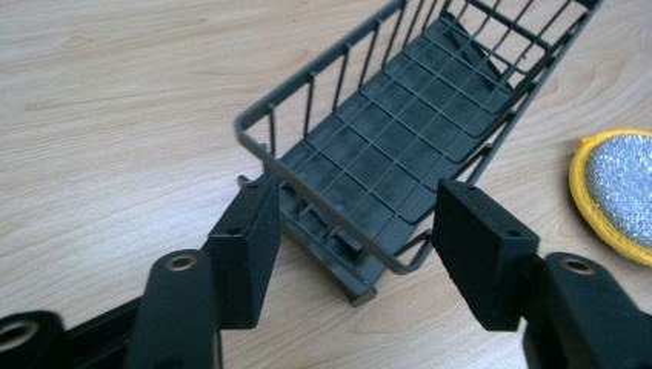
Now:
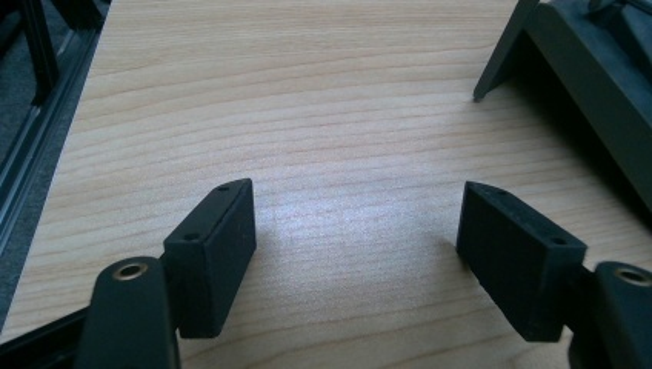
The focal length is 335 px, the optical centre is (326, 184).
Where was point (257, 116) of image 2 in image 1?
[109, 252]
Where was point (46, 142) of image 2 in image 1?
out of view
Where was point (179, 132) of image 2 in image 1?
[53, 278]
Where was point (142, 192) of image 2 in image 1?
hidden
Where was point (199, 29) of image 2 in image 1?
[51, 185]
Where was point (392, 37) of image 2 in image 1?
[200, 166]
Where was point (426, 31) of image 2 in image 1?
[223, 156]
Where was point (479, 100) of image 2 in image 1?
hidden
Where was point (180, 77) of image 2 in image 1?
[45, 232]
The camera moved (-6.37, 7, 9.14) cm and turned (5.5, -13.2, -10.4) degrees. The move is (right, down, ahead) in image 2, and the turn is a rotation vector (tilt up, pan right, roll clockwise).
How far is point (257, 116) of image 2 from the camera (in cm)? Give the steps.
In image 1: (109, 252)
Lens distortion: small
With the camera's turn undone = (109, 252) rotated by (-5.5, 13.2, 10.4) degrees = (193, 246)
Shift in y = 246 - 116 = 130 px
Pixels from centre = 246 - 184 = 62 px
Depth = (focal length * move down - pixels from centre * move ahead) / shift = (335 * 7 - 62 * 9.14) / 130 = (2345 - 566.68) / 130 = 1778.32 / 130 = 13.7 cm
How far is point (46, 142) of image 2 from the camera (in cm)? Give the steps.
In image 1: out of view, so can't triangulate
Depth by eye ≈ 91.2 cm
